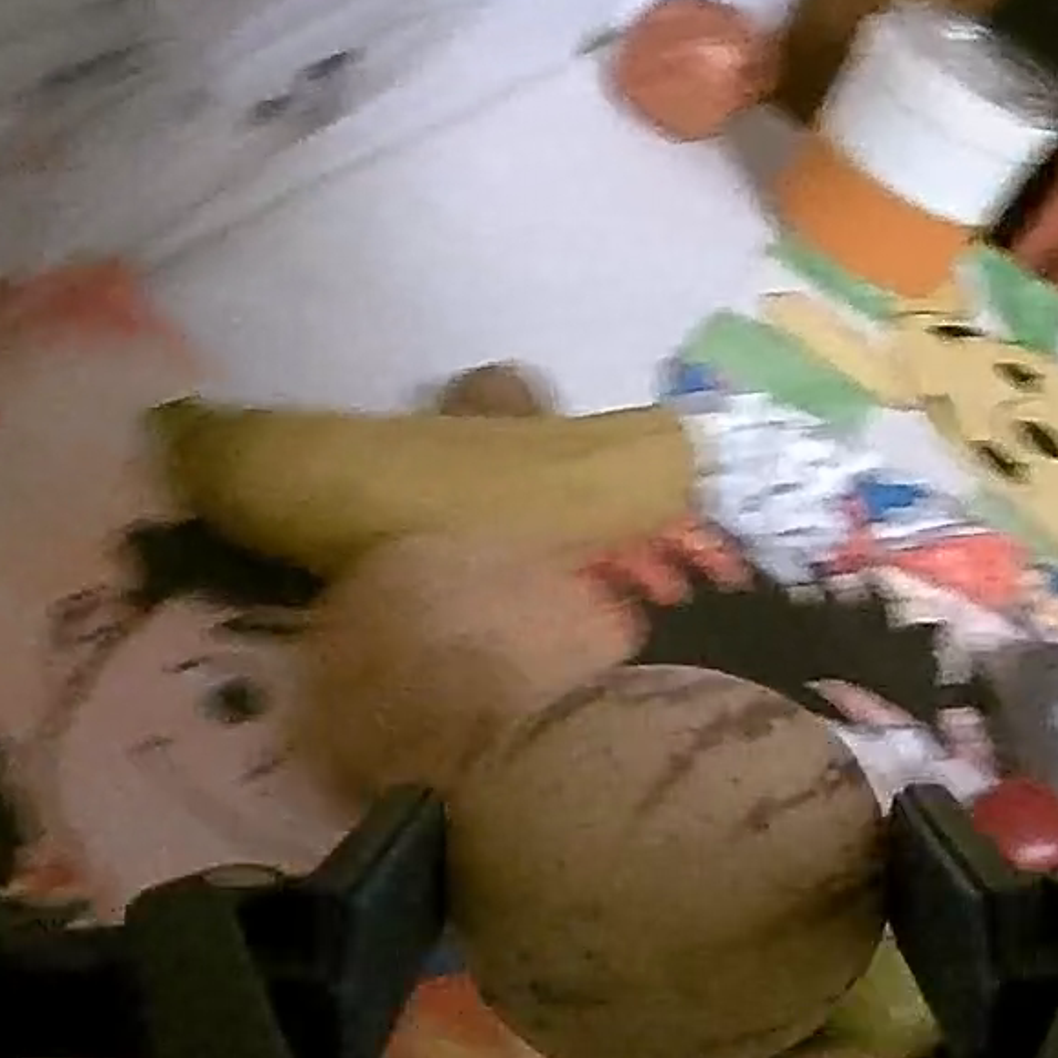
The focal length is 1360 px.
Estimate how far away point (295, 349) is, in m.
0.32
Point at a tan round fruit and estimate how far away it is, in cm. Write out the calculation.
Pixel: (667, 852)
Edges: (450, 878), (881, 878)
Size in the image = 881 - 450 = 431 px
True size ≈ 4.6 cm
Depth = focal length · true size / size in the image = 1360 · 4.6 / 431 = 14.5 cm
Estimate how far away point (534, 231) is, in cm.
43.3
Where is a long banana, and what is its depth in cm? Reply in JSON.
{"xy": [311, 488], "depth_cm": 25.7}
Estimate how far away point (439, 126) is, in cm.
45.0
